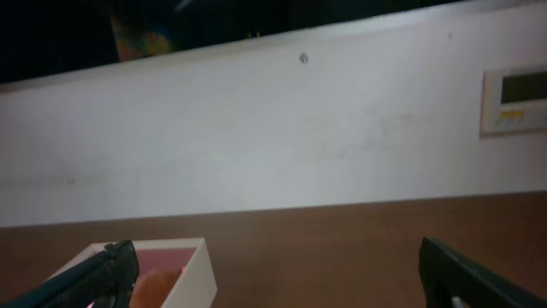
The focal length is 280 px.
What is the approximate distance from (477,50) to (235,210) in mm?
617

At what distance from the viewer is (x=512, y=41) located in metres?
0.514

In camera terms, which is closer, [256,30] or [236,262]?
[236,262]

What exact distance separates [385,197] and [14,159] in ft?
3.180

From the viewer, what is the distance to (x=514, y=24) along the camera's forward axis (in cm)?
50.7

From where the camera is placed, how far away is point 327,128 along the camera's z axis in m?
0.608

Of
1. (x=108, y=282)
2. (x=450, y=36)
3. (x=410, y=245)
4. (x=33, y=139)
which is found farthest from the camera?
(x=33, y=139)

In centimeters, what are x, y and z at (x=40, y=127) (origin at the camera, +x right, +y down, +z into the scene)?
(-59.3, -6.6, 70.6)

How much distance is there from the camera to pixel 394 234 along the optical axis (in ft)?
1.670

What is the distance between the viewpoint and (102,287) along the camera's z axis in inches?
3.00

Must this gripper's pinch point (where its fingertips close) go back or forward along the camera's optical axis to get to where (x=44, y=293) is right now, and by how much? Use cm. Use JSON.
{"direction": "back", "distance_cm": 3.4}

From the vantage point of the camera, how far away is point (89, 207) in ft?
2.476

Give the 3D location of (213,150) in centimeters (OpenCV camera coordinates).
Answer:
(-13.7, -0.7, 65.9)

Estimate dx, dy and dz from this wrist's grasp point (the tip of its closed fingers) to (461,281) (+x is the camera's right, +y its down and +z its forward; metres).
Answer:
(0.051, -0.001, -0.022)

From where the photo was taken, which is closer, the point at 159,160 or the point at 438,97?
the point at 438,97

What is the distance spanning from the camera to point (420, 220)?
0.539 m

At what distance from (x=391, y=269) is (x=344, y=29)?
441mm

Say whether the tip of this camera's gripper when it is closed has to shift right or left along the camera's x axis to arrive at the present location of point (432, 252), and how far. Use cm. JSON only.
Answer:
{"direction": "right", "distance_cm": 5.1}

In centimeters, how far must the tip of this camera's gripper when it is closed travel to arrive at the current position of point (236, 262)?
44.2

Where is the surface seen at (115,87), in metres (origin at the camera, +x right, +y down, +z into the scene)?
(-0.365, -0.153, 0.649)

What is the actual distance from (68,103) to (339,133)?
65.8cm

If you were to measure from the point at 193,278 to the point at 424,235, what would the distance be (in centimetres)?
39.9

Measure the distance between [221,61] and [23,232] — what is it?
2.468ft

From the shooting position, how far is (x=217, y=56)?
599 millimetres

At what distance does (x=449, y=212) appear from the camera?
55.1 centimetres

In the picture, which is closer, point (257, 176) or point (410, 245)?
point (410, 245)

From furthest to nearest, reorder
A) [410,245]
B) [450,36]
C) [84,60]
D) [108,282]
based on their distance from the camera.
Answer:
[84,60] → [450,36] → [410,245] → [108,282]
